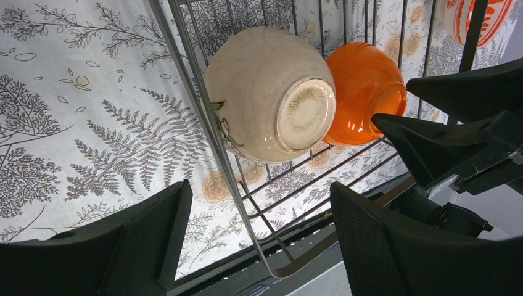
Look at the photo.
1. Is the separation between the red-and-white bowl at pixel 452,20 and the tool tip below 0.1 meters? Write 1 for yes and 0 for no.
0
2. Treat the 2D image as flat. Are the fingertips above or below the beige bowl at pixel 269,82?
Below.
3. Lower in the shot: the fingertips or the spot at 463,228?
The spot at 463,228.
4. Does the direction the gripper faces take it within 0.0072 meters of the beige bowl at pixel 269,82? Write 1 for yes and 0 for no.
0
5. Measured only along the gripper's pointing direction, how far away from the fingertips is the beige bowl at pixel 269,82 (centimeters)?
7.3 centimeters.
